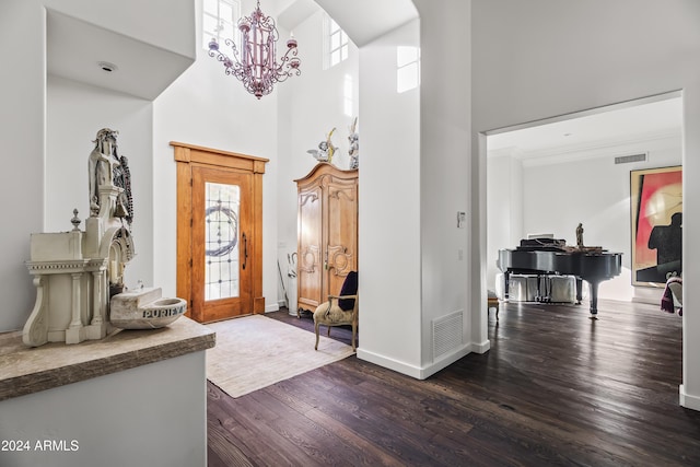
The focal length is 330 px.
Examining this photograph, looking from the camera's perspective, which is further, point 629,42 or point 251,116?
point 251,116

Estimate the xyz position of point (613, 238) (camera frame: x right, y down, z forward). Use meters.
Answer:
(5.40, 0.11, 6.77)

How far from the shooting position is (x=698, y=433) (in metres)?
2.21

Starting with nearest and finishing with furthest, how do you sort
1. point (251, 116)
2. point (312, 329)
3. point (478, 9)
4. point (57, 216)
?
point (57, 216), point (478, 9), point (312, 329), point (251, 116)

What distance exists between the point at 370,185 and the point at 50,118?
2.57 metres

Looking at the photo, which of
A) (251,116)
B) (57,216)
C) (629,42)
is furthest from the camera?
(251,116)

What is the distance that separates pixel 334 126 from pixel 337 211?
1.64 m

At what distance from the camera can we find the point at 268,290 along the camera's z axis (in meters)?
5.79

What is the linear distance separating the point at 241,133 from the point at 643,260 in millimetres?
7870

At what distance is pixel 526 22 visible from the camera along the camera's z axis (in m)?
3.36

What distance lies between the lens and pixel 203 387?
1.46 metres

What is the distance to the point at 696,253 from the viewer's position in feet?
8.04

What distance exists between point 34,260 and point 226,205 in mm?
4125

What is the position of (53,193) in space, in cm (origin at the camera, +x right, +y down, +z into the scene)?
(-201, -27, 223)

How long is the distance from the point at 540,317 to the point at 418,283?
11.3 ft

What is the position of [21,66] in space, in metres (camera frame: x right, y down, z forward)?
(-1.47, -0.75, 1.47)

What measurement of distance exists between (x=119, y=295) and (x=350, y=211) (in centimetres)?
321

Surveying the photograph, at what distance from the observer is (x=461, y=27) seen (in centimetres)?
365

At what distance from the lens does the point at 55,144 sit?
88.0 inches

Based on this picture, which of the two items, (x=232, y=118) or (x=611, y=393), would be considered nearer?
(x=611, y=393)

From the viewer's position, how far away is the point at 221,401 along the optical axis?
2666mm

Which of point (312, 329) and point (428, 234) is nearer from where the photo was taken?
point (428, 234)

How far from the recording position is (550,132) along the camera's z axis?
6.25 metres
